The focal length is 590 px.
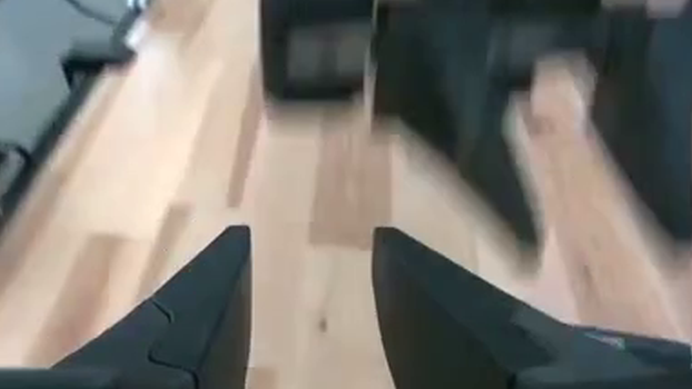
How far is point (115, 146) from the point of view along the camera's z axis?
0.39 metres

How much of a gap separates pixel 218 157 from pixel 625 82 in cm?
25.0

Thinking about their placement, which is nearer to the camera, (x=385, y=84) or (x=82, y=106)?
(x=385, y=84)

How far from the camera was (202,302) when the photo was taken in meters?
0.07

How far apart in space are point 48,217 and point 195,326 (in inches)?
12.51

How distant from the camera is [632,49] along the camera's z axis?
0.644 feet

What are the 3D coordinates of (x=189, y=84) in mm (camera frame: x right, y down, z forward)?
(-121, -85, 441)

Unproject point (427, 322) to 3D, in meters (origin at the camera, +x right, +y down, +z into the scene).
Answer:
(0.011, 0.017, 0.084)

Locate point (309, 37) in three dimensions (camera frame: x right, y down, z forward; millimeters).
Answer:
(-13, -54, 201)

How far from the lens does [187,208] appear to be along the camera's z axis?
34.7cm

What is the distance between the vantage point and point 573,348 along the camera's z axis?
2.68 inches

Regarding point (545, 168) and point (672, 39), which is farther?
point (545, 168)

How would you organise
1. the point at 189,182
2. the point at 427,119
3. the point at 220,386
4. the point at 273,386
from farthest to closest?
1. the point at 189,182
2. the point at 273,386
3. the point at 427,119
4. the point at 220,386

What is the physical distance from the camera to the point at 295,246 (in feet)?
1.07

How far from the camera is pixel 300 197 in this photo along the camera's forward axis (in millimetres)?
354

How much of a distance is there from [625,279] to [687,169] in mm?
143

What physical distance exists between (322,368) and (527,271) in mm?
116

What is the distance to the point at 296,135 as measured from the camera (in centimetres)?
39.5

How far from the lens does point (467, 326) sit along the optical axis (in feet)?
0.24

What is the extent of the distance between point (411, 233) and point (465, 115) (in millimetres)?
169

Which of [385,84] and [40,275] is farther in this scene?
[40,275]

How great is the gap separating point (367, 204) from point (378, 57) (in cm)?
16.6

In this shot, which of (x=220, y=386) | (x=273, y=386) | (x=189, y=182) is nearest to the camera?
(x=220, y=386)
